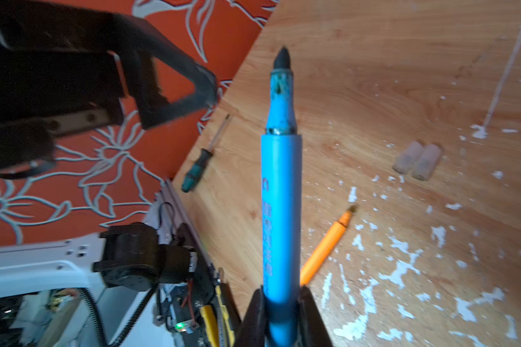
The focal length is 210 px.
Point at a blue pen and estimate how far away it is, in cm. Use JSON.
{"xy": [281, 140], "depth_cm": 7.0}
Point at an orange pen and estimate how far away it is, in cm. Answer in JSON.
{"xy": [334, 234], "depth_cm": 25.9}
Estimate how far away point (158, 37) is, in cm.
13.0
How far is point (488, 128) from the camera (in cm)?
21.4
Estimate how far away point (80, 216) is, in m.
0.558
